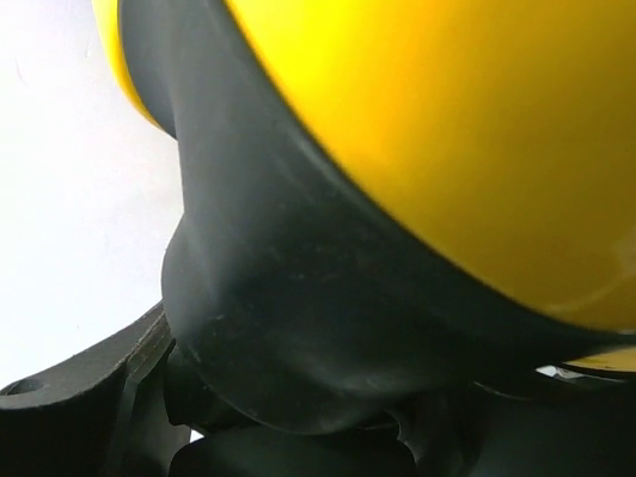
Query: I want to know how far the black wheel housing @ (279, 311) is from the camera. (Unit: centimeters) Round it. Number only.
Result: 7
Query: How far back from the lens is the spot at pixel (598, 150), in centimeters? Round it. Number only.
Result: 5
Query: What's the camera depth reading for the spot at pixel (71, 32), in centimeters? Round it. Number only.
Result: 27
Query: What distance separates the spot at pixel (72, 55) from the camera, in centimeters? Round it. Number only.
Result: 27
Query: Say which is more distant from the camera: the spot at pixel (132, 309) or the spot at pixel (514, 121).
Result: spot at pixel (132, 309)
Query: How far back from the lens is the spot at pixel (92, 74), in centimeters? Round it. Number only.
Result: 27
